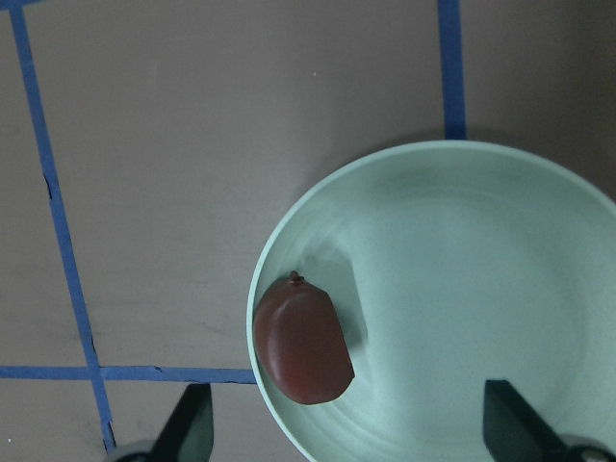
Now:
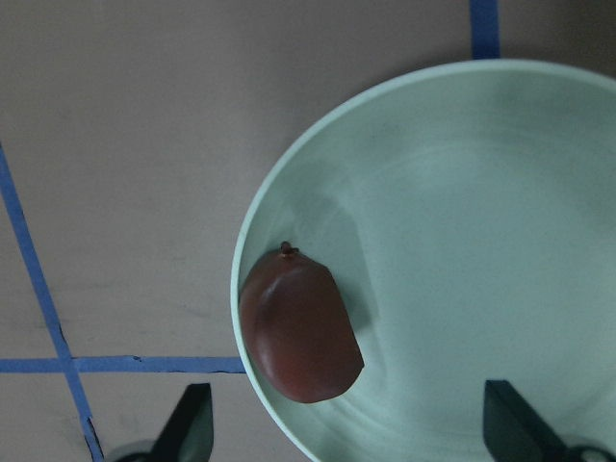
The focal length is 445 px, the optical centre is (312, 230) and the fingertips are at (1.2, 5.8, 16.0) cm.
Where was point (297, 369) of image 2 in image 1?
[300, 374]
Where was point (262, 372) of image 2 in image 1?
[270, 376]
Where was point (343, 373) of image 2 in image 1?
[336, 381]
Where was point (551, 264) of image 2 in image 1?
[508, 297]
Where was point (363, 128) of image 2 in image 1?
[359, 184]
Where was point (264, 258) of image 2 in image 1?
[275, 284]
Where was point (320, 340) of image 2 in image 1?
[319, 352]
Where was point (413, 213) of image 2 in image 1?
[397, 252]
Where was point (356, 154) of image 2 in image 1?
[353, 204]
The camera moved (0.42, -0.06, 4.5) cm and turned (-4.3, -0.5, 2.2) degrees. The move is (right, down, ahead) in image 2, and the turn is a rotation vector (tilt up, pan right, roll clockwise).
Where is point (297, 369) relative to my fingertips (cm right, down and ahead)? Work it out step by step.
In image 1: (300, 374)
Lens distortion: small
With the camera's turn undone = (300, 374) rotated by (4.3, 0.5, -2.2) degrees = (309, 338)
Parallax in y = 338 - 369 = -31 px
Pixels from centre = 338 - 230 = 108 px
Depth = (focal length * move down - pixels from centre * move ahead) / parallax = (445 * (-0.06) - 108 * 4.5) / (-31) = (-26.7 - 486) / (-31) = -512.7 / (-31) = 16.5 cm
Right of the camera = (x - centre x) * depth / focal length = (297 - 312) * 16.5 / 445 = -0.6 cm
Down from the camera = (y - centre y) * depth / focal length = (369 - 230) * 16.5 / 445 = 5.2 cm
From the fingertips = (right, down, depth) - fingertips = (-0.6, 5.2, 16.5) - (1.2, 5.8, 16.0) = (-1.8, -0.6, 0.5) cm
If I closed now, would that point be between the fingertips? maybe
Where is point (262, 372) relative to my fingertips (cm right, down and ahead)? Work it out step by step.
In image 1: (270, 376)
Lens distortion: small
With the camera's turn undone = (270, 376) rotated by (4.3, 0.5, -2.2) degrees = (280, 341)
Parallax in y = 341 - 372 = -31 px
Pixels from centre = 341 - 230 = 111 px
Depth = (focal length * move down - pixels from centre * move ahead) / parallax = (445 * (-0.06) - 111 * 4.5) / (-31) = (-26.7 - 499.5) / (-31) = -526.2 / (-31) = 17.0 cm
Right of the camera = (x - centre x) * depth / focal length = (262 - 312) * 17.0 / 445 = -1.9 cm
Down from the camera = (y - centre y) * depth / focal length = (372 - 230) * 17.0 / 445 = 5.4 cm
From the fingertips = (right, down, depth) - fingertips = (-1.9, 5.4, 17.0) - (1.2, 5.8, 16.0) = (-3.1, -0.4, 1.0) cm
If I closed now, would that point be between the fingertips? maybe
